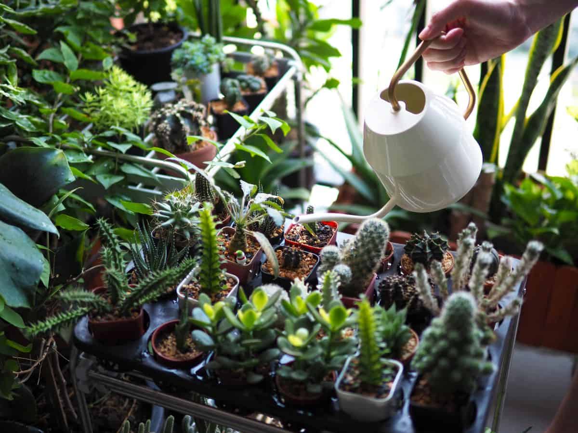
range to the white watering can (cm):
102
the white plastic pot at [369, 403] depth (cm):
96
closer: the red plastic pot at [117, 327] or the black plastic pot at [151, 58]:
red plastic pot
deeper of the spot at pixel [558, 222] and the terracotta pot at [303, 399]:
spot at pixel [558, 222]
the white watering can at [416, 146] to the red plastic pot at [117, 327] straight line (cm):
41
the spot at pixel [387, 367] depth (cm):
100
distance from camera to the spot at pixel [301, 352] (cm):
98
